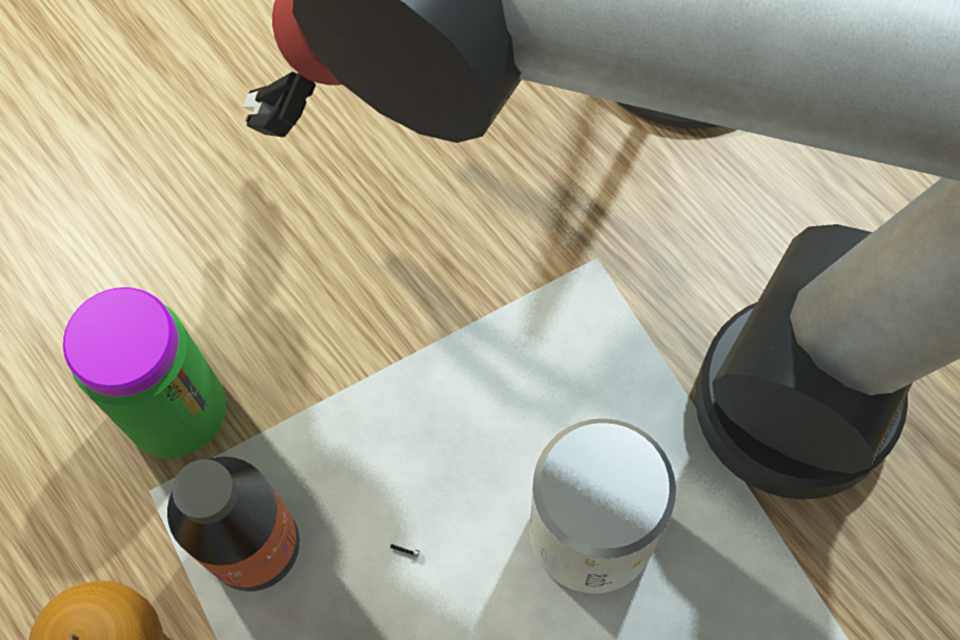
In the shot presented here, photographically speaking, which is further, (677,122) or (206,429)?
(677,122)

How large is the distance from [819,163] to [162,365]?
0.453m

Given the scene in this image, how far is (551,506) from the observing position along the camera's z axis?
2.060 feet

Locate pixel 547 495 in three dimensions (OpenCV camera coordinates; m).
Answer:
(0.035, 0.090, 0.630)

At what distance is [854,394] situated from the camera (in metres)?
0.619

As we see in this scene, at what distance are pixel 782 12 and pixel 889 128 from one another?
53 mm

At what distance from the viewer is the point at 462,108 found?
48.1cm

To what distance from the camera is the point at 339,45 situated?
0.493 m

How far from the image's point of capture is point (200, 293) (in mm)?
801

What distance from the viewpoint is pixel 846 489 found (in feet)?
2.409

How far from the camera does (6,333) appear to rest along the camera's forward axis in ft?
2.602

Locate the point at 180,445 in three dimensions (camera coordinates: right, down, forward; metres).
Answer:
(-0.179, 0.075, 0.734)

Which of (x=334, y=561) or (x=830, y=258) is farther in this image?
(x=334, y=561)

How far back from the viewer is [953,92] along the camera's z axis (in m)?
0.398

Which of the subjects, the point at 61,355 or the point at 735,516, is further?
the point at 61,355

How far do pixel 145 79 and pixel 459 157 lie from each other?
231mm

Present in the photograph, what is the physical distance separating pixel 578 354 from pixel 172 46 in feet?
1.208
